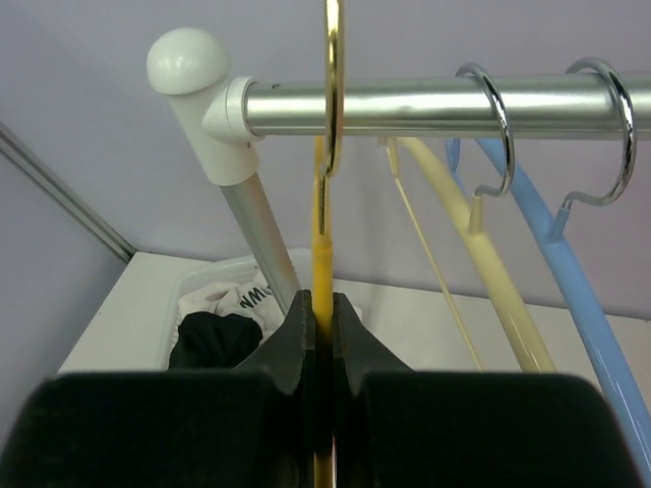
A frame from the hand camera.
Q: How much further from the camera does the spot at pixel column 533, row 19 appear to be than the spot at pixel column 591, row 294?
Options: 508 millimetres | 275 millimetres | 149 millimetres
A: 149 millimetres
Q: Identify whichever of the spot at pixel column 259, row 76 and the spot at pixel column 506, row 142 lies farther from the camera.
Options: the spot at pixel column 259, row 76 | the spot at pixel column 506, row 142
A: the spot at pixel column 259, row 76
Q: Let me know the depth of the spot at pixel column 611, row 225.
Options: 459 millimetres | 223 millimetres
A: 459 millimetres
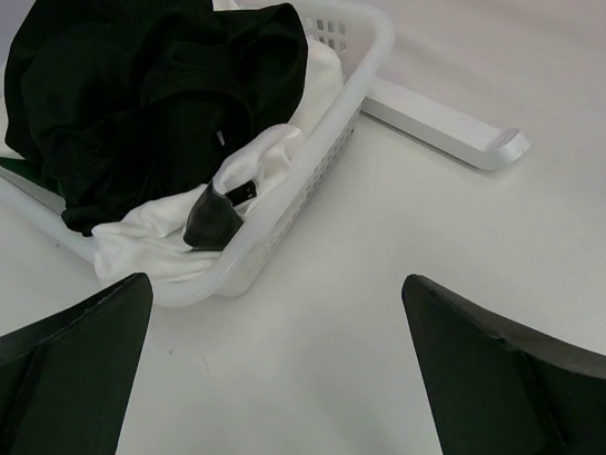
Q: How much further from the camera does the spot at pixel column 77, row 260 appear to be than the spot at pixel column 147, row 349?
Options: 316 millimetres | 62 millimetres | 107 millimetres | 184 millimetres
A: 62 millimetres
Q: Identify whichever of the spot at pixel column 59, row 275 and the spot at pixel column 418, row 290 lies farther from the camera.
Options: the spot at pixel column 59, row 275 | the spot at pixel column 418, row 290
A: the spot at pixel column 59, row 275
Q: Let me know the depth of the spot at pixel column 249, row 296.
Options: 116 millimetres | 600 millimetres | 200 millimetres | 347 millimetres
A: 347 millimetres
